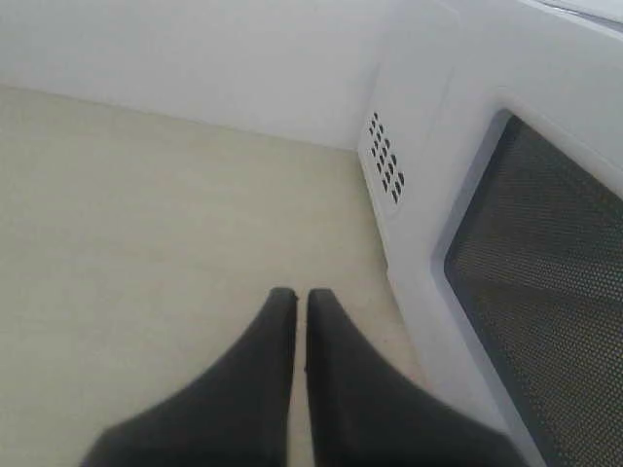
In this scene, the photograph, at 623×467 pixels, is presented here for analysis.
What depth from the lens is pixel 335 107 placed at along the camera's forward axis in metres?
0.632

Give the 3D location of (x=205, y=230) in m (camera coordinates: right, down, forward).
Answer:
(-0.099, 0.017, 0.458)

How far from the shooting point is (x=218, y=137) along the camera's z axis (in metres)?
0.632

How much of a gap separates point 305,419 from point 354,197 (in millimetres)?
304

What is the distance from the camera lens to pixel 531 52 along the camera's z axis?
27.0 centimetres

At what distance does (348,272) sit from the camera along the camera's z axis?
0.449 metres

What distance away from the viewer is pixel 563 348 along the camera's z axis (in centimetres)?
24.4

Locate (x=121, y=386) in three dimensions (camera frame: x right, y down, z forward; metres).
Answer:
(-0.118, 0.110, 0.304)

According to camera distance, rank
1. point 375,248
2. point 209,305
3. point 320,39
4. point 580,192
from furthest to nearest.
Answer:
point 320,39 → point 375,248 → point 209,305 → point 580,192

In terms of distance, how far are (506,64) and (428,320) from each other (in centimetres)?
17.9

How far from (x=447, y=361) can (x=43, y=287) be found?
293 mm

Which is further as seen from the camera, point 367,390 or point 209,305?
point 209,305

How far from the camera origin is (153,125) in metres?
0.619

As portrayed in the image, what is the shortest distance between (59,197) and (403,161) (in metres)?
0.325

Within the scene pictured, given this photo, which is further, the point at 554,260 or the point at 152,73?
the point at 152,73

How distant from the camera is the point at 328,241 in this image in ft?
1.588

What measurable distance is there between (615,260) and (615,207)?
24mm

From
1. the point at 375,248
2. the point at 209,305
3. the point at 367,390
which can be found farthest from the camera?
the point at 375,248

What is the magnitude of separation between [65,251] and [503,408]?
341 mm

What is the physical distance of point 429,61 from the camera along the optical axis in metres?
0.423

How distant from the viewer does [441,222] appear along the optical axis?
35.7 cm

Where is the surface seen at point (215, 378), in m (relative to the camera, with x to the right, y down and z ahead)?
(-0.015, 0.026, 0.074)

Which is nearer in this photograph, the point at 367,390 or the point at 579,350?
the point at 367,390
